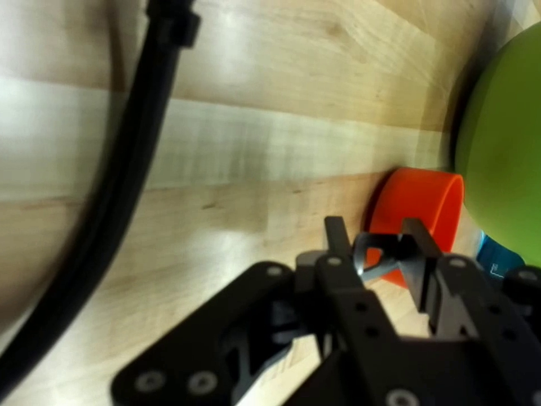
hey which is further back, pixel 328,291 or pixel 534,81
pixel 534,81
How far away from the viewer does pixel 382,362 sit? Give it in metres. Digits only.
0.076
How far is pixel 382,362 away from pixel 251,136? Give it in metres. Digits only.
0.091
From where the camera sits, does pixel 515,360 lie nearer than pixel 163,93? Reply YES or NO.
YES.
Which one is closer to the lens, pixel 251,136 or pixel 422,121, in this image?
pixel 251,136
